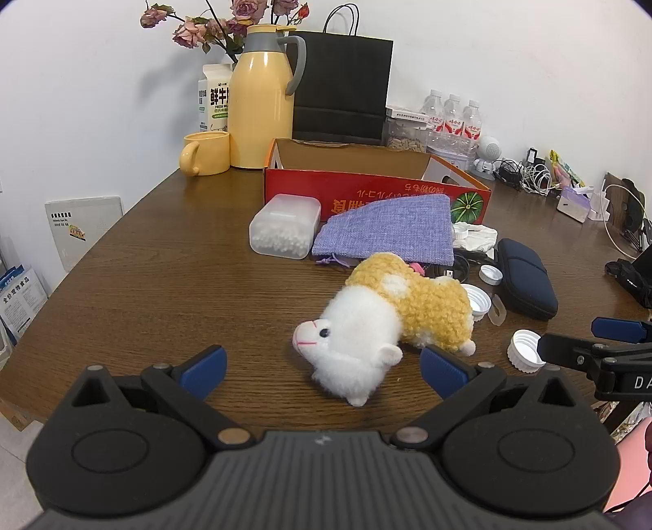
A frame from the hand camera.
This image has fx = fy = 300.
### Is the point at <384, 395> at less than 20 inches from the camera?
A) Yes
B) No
A

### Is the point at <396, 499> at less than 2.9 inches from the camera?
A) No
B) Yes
B

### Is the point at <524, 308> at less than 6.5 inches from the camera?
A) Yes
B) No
B

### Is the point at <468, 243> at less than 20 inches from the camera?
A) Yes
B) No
A

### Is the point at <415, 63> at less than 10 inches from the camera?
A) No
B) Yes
A

